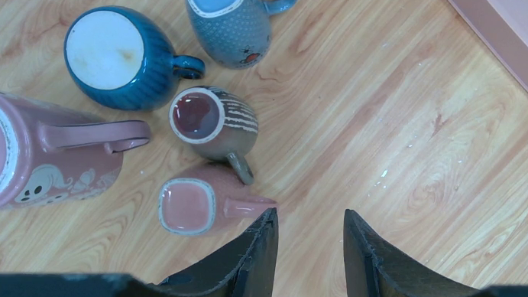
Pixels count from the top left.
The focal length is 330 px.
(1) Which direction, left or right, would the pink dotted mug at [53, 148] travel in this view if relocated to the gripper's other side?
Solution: right
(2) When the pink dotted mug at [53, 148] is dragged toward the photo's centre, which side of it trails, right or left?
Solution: left
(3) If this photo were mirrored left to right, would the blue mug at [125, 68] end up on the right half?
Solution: yes
